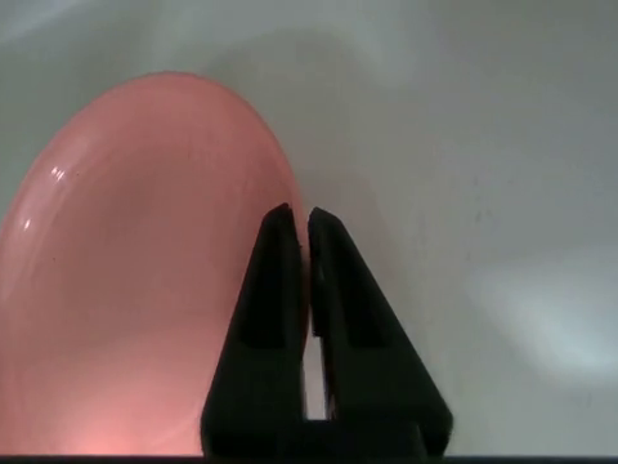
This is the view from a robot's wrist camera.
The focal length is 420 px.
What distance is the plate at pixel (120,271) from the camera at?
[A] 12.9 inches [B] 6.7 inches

[B] 6.7 inches

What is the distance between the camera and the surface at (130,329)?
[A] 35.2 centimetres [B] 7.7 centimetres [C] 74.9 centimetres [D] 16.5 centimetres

[D] 16.5 centimetres

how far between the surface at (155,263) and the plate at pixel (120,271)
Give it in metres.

0.018 metres

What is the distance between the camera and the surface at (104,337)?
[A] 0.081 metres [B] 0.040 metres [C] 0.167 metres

[C] 0.167 metres

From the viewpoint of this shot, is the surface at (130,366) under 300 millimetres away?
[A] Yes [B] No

[A] Yes

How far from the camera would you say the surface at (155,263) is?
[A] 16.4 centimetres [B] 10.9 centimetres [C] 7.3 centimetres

[A] 16.4 centimetres

